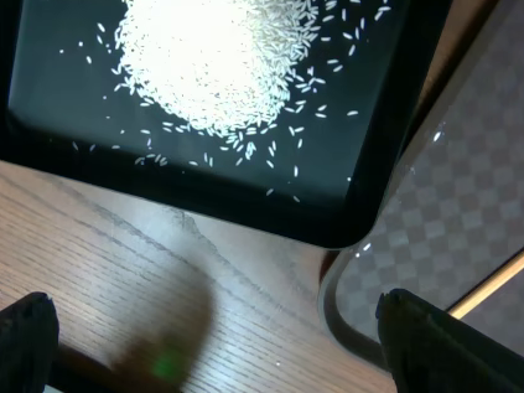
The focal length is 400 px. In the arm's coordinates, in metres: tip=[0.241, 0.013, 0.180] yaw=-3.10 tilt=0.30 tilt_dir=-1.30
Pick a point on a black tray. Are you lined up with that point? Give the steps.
Black tray: pixel (32, 108)
Where the gripper would land: (231, 176)
Offset right in the picture ≈ -0.142 m
Offset up in the picture ≈ 0.045 m
Picture right, in the arm's axes = (cos(yaw), sin(yaw)) = (cos(-3.10), sin(-3.10)) = (-0.999, -0.042)
Picture up, in the arm's axes = (-sin(yaw), cos(yaw)) = (0.042, -0.999)
Move = offset right × picture right + offset up × picture up = -0.142 × (-0.999, -0.042) + 0.045 × (0.042, -0.999) = (0.144, -0.039) m
Goal = tip + move = (0.241, 0.013) + (0.144, -0.039) = (0.385, -0.026) m
Length of the move = √(0.144² + (-0.039)²) = 0.149 m
Lined up (within 0.02 m)? 0.149 ≥ 0.02, so no
